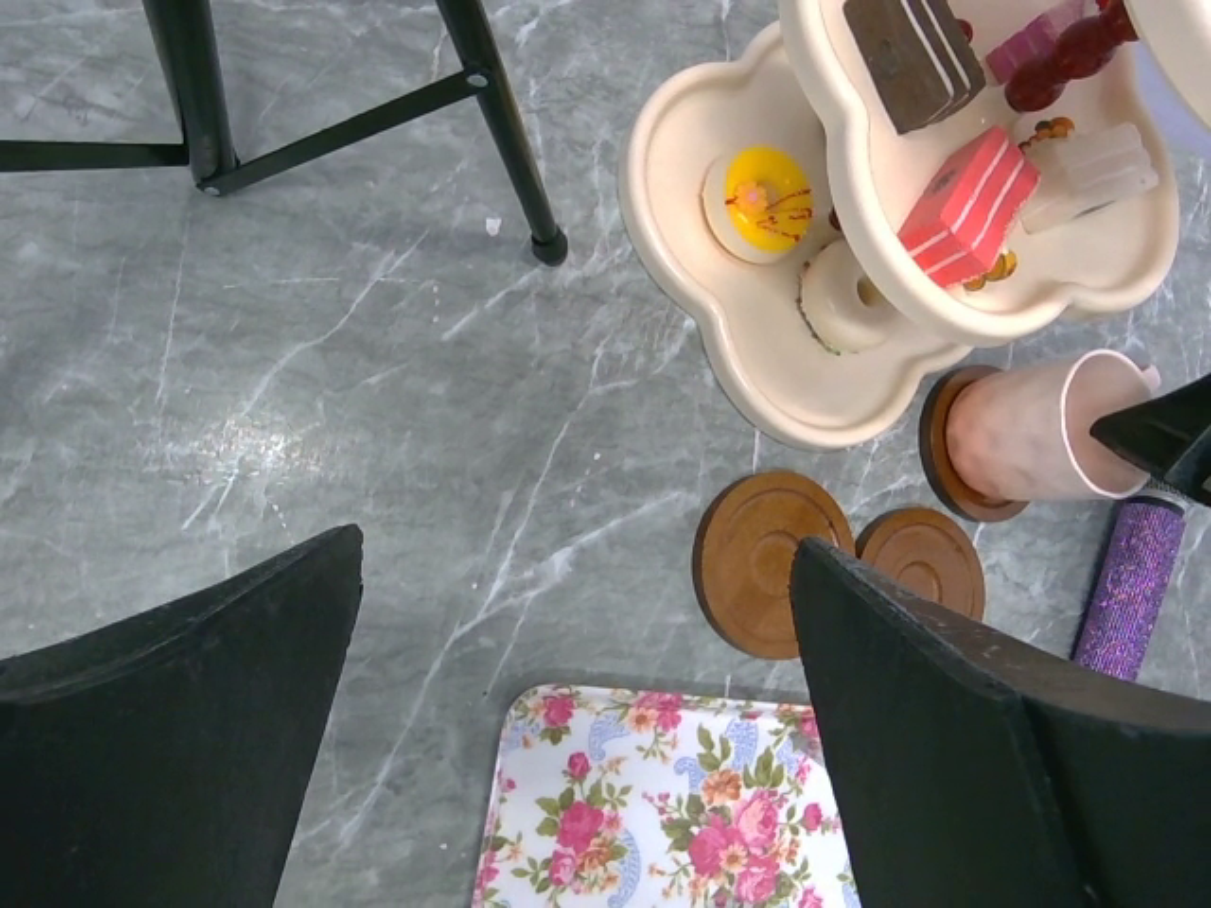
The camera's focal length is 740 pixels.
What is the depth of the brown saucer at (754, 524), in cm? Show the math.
Physical span: about 10.8 cm
Edge pixels: (723, 638), (807, 479)
Span in pixels = sqrt((807 - 723)^2 + (638 - 479)^2) = 180 px
Depth = focal length * physical span / span in pixels = 740 * 10.8 / 180 = 44.4 cm
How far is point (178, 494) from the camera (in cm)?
32.8
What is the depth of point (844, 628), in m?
0.115
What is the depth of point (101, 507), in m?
0.316
